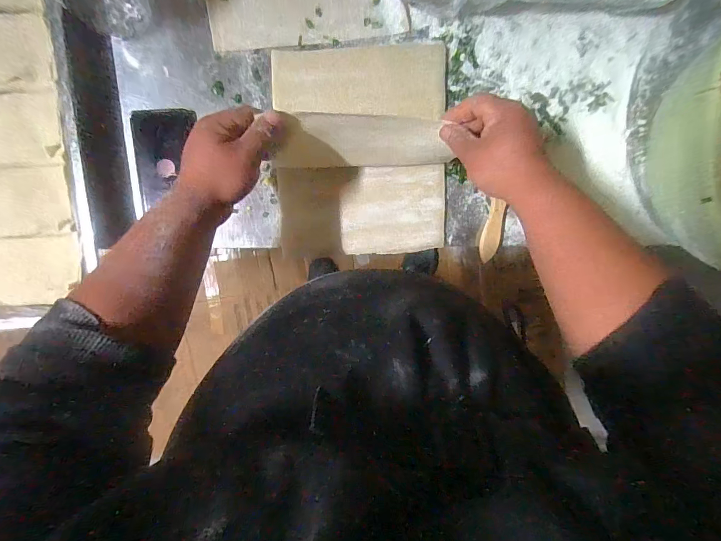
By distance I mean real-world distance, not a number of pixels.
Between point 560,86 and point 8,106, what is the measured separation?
0.71 meters

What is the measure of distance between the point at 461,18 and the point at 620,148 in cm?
28.5

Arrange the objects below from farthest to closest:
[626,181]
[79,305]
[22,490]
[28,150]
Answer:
1. [626,181]
2. [28,150]
3. [79,305]
4. [22,490]

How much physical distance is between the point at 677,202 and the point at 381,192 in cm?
38.7

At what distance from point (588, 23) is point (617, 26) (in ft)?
0.14

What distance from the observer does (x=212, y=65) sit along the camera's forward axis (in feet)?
1.61

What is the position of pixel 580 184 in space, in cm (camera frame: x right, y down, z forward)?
(31.5, -12.3, 53.4)

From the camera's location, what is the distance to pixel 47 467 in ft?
0.77

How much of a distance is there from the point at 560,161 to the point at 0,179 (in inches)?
29.19

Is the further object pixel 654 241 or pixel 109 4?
pixel 654 241

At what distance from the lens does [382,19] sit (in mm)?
494

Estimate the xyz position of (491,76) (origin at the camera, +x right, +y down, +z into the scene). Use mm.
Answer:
(181, -268, 516)

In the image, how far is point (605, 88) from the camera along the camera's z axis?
0.51 m

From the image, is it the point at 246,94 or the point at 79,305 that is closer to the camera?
the point at 79,305

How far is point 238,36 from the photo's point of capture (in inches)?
19.01

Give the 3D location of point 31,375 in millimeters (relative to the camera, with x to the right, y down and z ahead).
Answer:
(-222, 70, 252)

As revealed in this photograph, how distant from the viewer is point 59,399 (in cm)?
25.5

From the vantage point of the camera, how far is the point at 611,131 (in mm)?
519

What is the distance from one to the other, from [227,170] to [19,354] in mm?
211

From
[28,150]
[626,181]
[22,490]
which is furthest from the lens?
[626,181]

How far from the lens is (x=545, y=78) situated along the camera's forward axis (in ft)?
1.69

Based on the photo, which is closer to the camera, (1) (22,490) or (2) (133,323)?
(1) (22,490)

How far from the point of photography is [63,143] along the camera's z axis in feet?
1.50
